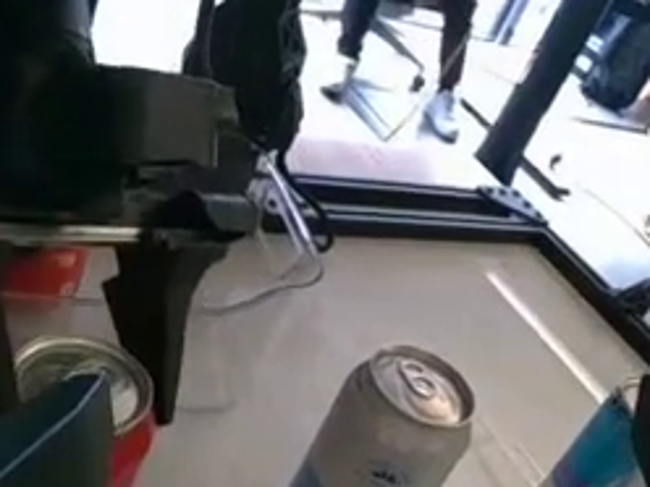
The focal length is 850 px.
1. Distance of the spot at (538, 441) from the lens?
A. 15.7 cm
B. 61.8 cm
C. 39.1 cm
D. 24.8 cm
B
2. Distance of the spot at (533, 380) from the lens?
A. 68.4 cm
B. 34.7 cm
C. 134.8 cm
A
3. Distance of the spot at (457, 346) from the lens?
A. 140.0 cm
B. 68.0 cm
B
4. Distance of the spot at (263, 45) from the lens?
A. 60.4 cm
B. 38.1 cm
A
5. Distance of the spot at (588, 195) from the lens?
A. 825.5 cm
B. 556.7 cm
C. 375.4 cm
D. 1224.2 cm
C
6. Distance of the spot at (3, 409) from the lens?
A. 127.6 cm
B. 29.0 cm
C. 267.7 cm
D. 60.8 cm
B
